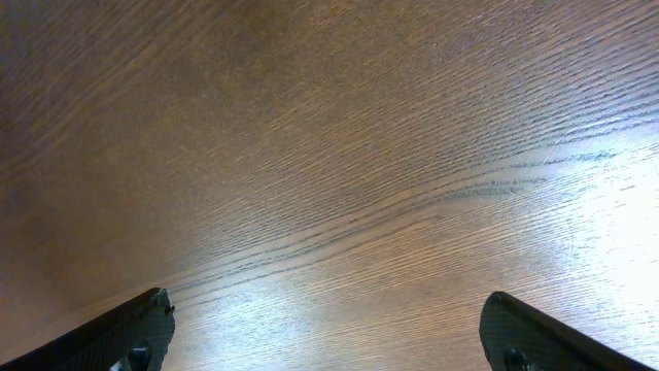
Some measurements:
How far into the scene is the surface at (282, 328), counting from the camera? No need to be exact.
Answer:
288 millimeters
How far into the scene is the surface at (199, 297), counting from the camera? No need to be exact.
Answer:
295 millimeters
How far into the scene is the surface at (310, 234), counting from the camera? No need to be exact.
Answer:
242 millimeters
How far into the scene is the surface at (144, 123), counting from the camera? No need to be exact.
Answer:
233 millimeters
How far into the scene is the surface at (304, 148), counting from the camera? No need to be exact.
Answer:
216 millimeters
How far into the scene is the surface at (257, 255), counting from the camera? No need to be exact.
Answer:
261 millimeters
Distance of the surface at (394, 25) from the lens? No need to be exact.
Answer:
176 millimeters
